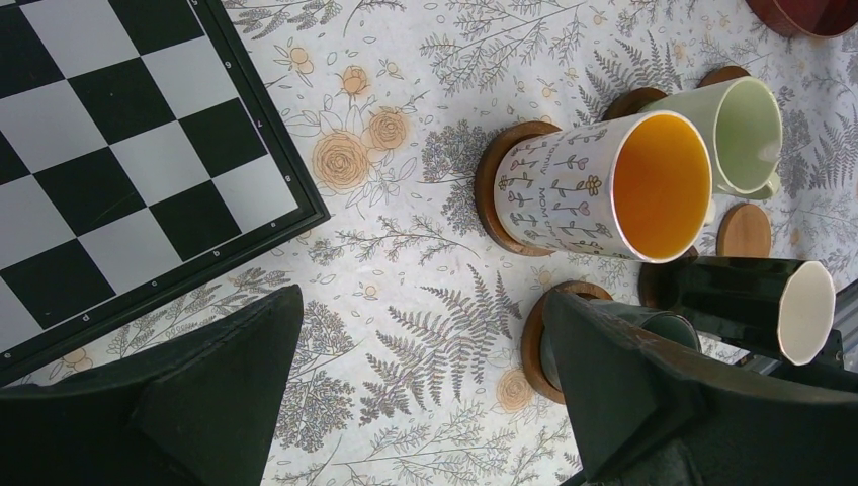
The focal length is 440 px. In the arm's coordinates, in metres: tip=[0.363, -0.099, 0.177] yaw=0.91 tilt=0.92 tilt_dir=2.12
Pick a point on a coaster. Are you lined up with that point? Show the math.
Coaster: pixel (525, 131)
Spot straight below the gripper: (327, 267)
Gap right in the picture ≈ 0.153 m
Gap up in the picture ≈ 0.105 m
Picture right, in the arm's axes = (cos(yaw), sin(yaw)) = (cos(0.91), sin(0.91)) = (0.614, 0.790)
Picture up, in the arm's axes = (-sin(yaw), cos(yaw)) = (-0.790, 0.614)
Move = gap right × picture right + gap up × picture up = 0.153 × (0.614, 0.790) + 0.105 × (-0.790, 0.614) = (0.011, 0.185) m
Target = tip + move = (0.363, -0.099) + (0.011, 0.185) = (0.374, 0.086) m
Length of the move = √(0.011² + 0.185²) = 0.185 m
Lined up (within 0.02 m)? 0.185 ≥ 0.02, so no
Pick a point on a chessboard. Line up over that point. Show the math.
Chessboard: pixel (156, 184)
Spot straight below the gripper: (327, 267)
Gap right in the picture ≈ -0.096 m
Gap up in the picture ≈ 0.049 m
Picture right, in the arm's axes = (cos(yaw), sin(yaw)) = (cos(0.91), sin(0.91)) = (0.614, 0.790)
Picture up, in the arm's axes = (-sin(yaw), cos(yaw)) = (-0.790, 0.614)
Move = gap right × picture right + gap up × picture up = -0.096 × (0.614, 0.790) + 0.049 × (-0.790, 0.614) = (-0.098, -0.046) m
Target = tip + move = (0.363, -0.099) + (-0.098, -0.046) = (0.265, -0.145) m
Length of the move = √((-0.098)² + (-0.046)²) = 0.108 m
Lined up before the move (within 0.02 m)? 0.108 ≥ 0.02, so no
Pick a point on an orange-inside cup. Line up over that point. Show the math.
Orange-inside cup: pixel (663, 171)
Spot straight below the gripper: (327, 267)
Gap right in the picture ≈ 0.196 m
Gap up in the picture ≈ 0.065 m
Picture right, in the arm's axes = (cos(yaw), sin(yaw)) = (cos(0.91), sin(0.91)) = (0.614, 0.790)
Picture up, in the arm's axes = (-sin(yaw), cos(yaw)) = (-0.790, 0.614)
Move = gap right × picture right + gap up × picture up = 0.196 × (0.614, 0.790) + 0.065 × (-0.790, 0.614) = (0.069, 0.195) m
Target = tip + move = (0.363, -0.099) + (0.069, 0.195) = (0.432, 0.096) m
Length of the move = √(0.069² + 0.195²) = 0.207 m
Lined up before the move (within 0.02 m)? 0.207 ≥ 0.02, so no
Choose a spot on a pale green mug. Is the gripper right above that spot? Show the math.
Pale green mug: pixel (746, 152)
Spot straight below the gripper: (327, 267)
Gap right in the picture ≈ 0.325 m
Gap up in the picture ≈ 0.092 m
Picture right, in the arm's axes = (cos(yaw), sin(yaw)) = (cos(0.91), sin(0.91)) = (0.614, 0.790)
Picture up, in the arm's axes = (-sin(yaw), cos(yaw)) = (-0.790, 0.614)
Move = gap right × picture right + gap up × picture up = 0.325 × (0.614, 0.790) + 0.092 × (-0.790, 0.614) = (0.127, 0.313) m
Target = tip + move = (0.363, -0.099) + (0.127, 0.313) = (0.490, 0.214) m
Length of the move = √(0.127² + 0.313²) = 0.338 m
Lined up (within 0.02 m)? 0.338 ≥ 0.02, so no
